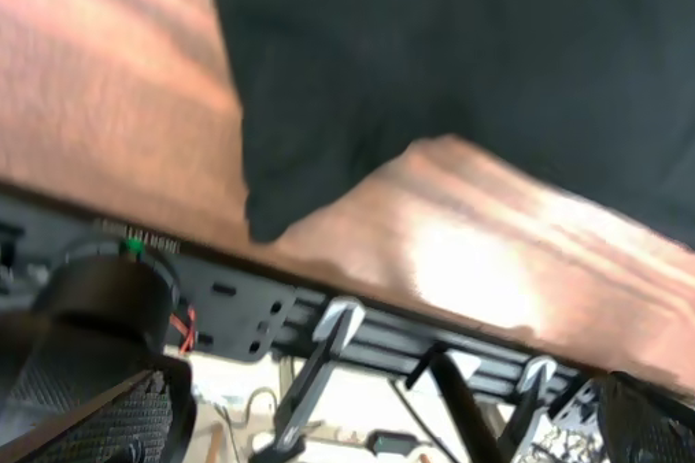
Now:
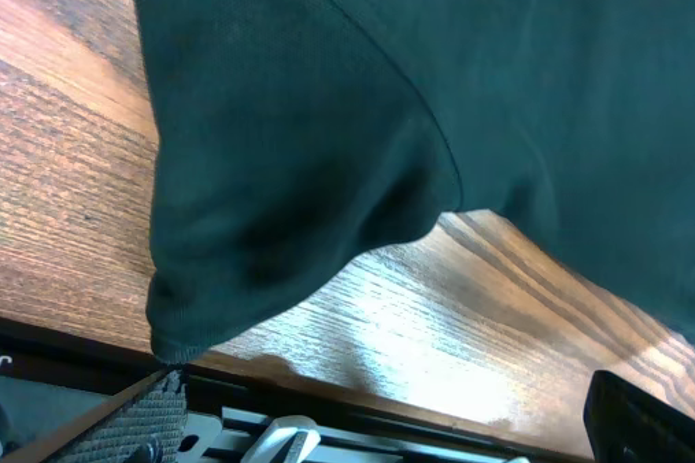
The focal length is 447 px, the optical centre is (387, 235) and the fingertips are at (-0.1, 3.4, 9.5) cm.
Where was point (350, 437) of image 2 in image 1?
[391, 321]
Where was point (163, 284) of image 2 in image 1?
[252, 197]
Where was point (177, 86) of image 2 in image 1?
[249, 79]
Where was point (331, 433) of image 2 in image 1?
[376, 316]
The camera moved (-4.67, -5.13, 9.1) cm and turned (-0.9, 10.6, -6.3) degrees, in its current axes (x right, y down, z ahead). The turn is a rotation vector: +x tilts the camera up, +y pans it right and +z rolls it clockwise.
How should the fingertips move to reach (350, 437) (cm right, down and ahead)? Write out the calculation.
Match in image 1: (391, 321)
Lens distortion: small
Without the rotation = (391, 321) rotated by (0.9, -10.6, 6.3) degrees = (298, 310)
Parallax in y = 310 - 437 = -127 px
Pixels from centre = 310 - 235 = 75 px
Depth = (focal length * move down - pixels from centre * move ahead) / parallax = (447 * (-5.13) - 75 * 9.1) / (-127) = (-2293.11 - 682.5) / (-127) = -2975.61 / (-127) = 23.4 cm
Right of the camera = (x - centre x) * depth / focal length = (350 - 387) * 23.4 / 447 = -1.9 cm
Down from the camera = (y - centre y) * depth / focal length = (437 - 235) * 23.4 / 447 = 10.6 cm
Offset = (right, down, depth) - fingertips = (-1.9, 10.6, 23.4) - (-0.1, 3.4, 9.5) = (-1.8, 7.2, 13.9) cm
Would closing now pinch that exact spot? no
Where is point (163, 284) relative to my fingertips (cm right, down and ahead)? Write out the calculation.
Match in image 1: (252, 197)
Lens distortion: small
Without the rotation = (252, 197) rotated by (0.9, -10.6, 6.3) degrees = (161, 166)
Parallax in y = 166 - 284 = -118 px
Pixels from centre = 166 - 235 = -69 px
Depth = (focal length * move down - pixels from centre * move ahead) / parallax = (447 * (-5.13) - (-69) * 9.1) / (-118) = (-2293.11 - (-627.9)) / (-118) = -1665.21 / (-118) = 14.1 cm
Right of the camera = (x - centre x) * depth / focal length = (163 - 387) * 14.1 / 447 = -7.1 cm
Down from the camera = (y - centre y) * depth / focal length = (284 - 235) * 14.1 / 447 = 1.5 cm
Offset = (right, down, depth) - fingertips = (-7.1, 1.5, 14.1) - (-0.1, 3.4, 9.5) = (-7.0, -1.9, 4.6) cm
Would closing now pinch that exact spot? no
